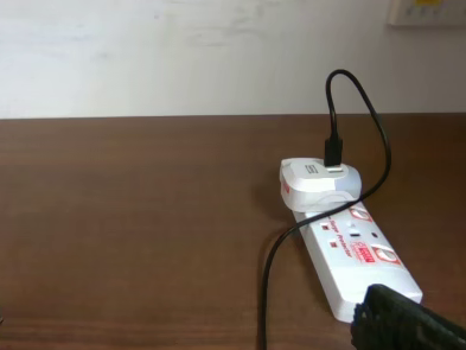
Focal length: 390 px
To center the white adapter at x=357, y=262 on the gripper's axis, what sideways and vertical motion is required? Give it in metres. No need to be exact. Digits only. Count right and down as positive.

[+0.14, +0.13]

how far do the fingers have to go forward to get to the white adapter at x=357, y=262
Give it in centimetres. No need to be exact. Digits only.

17

